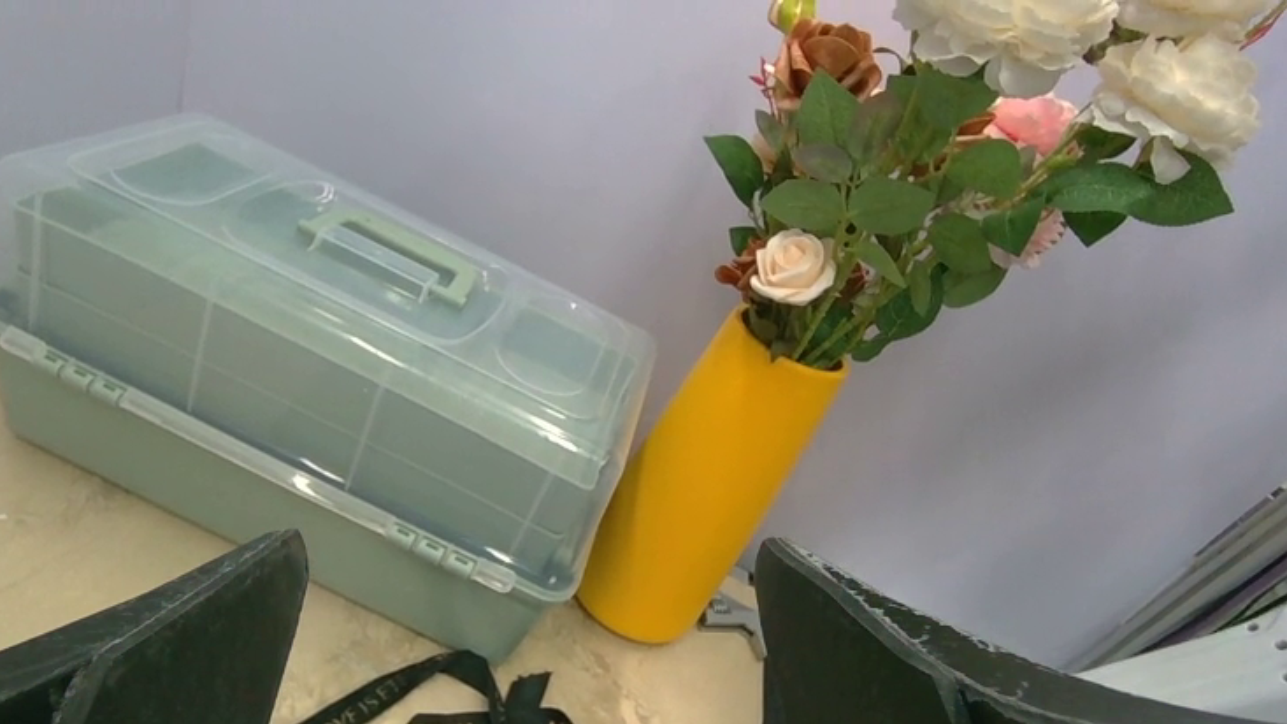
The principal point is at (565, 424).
> What are the camera-frame x, y, z coordinates of the vase, in centimeters? The axes are x right, y down, z forward.
[9.5, 3.6, 53.9]
> Determine the 3D coordinates of the flowers in the camera frame, defined as x right, y down, z forward, and express them in centimeters.
[12.2, -8.8, 41.3]
